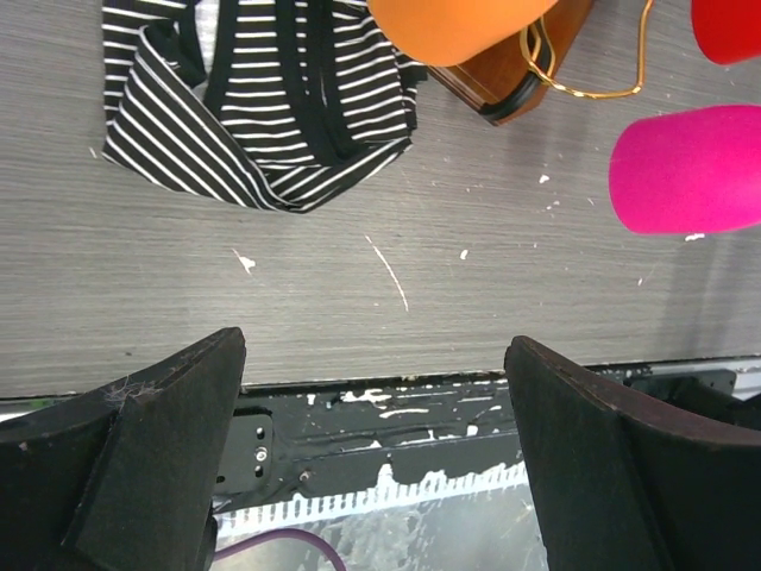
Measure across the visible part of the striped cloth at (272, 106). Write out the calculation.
True size ≈ 20.8 cm
Endpoints: (105, 106), (414, 106)
Size in pixels = 414 - 105 = 309 px
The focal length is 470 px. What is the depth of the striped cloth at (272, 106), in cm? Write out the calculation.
Distance = focal length · true size / size in pixels = 470 · 20.8 / 309 = 31.6 cm
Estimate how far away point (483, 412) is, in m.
0.47
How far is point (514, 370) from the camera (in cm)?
14.2
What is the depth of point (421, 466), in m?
0.46
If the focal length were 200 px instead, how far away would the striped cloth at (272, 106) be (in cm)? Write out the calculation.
Distance = focal length · true size / size in pixels = 200 · 20.8 / 309 = 13.5 cm
